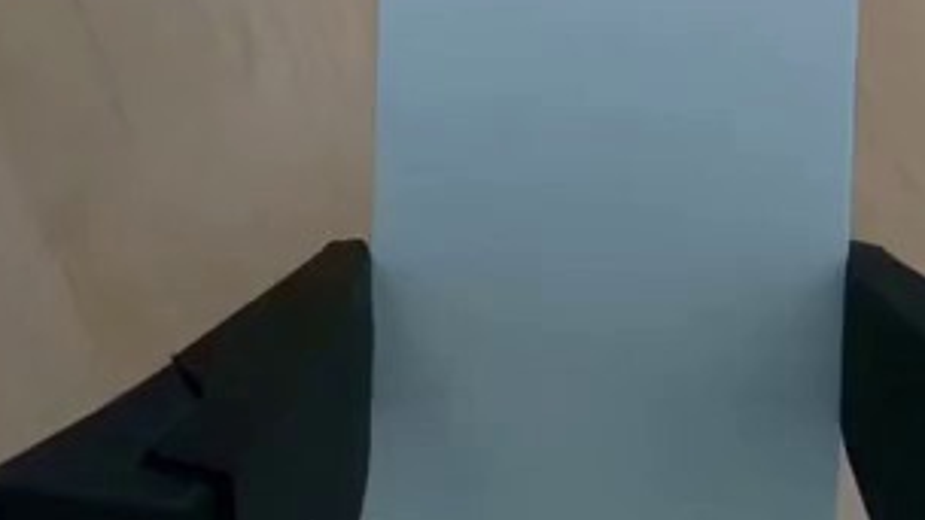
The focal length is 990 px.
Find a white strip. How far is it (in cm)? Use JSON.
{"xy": [619, 7], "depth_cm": 10.3}
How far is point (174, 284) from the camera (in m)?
0.18
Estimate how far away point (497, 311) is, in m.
0.10
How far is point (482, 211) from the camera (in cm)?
10.3
